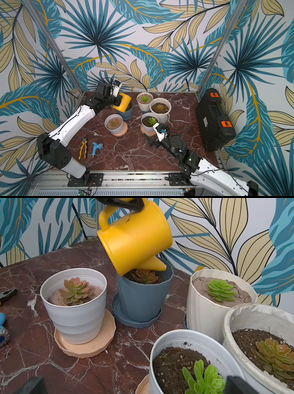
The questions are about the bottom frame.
Input: Say whether the arm needs to shift left or right to align with the little red succulent at pixel x=143, y=275.
Output: Right.
Input: What advance is still needed to bring the fingertips level with the little red succulent at pixel x=143, y=275?
Output: 12.6 inches.
